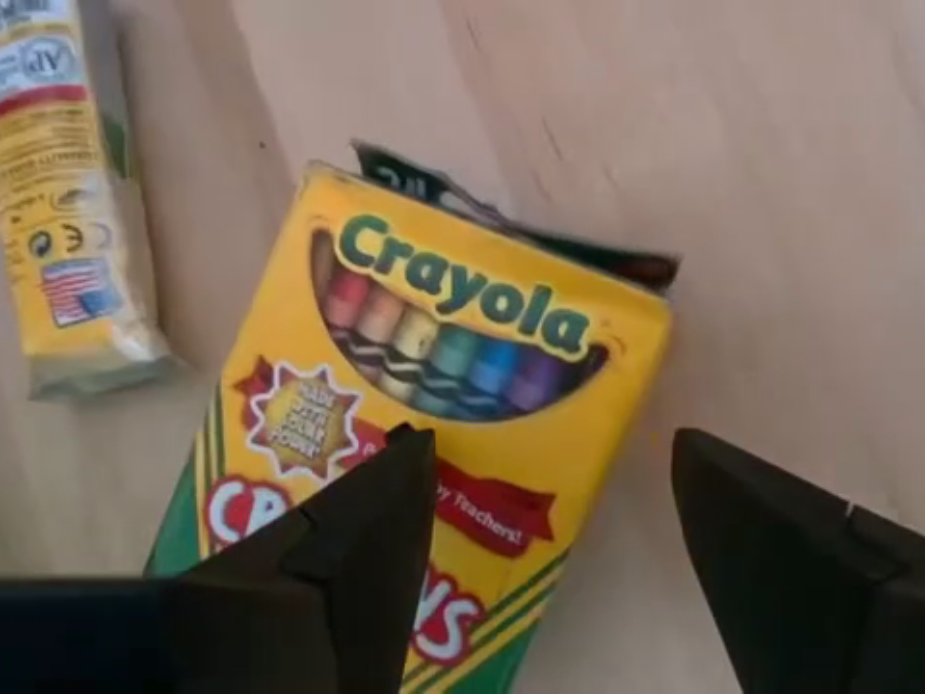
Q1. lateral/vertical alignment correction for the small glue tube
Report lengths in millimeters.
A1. Left 105 millimeters, up 44 millimeters

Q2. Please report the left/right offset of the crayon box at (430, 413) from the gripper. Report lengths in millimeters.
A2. Left 22 millimeters

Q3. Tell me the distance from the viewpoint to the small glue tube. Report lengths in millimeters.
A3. 131 millimeters

